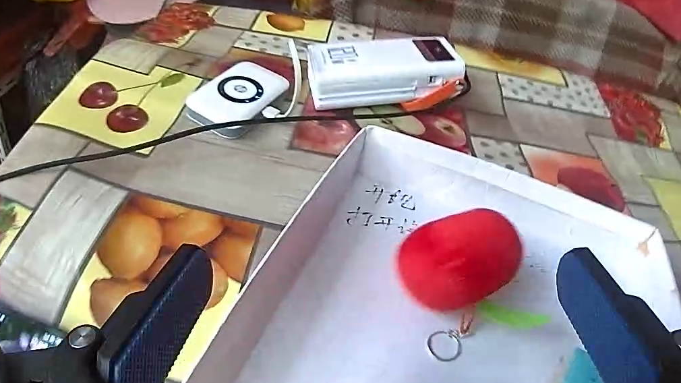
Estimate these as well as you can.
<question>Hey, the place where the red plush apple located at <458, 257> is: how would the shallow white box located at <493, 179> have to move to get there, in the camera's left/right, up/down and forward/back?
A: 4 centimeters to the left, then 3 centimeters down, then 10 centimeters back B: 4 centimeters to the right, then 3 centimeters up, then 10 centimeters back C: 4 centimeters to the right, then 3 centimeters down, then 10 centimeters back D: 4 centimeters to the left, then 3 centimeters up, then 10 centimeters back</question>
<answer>A</answer>
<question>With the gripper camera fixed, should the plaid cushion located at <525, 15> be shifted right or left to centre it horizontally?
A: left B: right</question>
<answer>A</answer>
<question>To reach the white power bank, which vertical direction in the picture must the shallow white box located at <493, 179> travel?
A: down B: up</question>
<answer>B</answer>
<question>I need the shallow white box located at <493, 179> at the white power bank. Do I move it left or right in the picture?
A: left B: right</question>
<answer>A</answer>
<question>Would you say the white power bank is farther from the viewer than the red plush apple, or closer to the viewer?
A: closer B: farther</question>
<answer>B</answer>
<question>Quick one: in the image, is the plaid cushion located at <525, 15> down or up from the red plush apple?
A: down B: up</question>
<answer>B</answer>
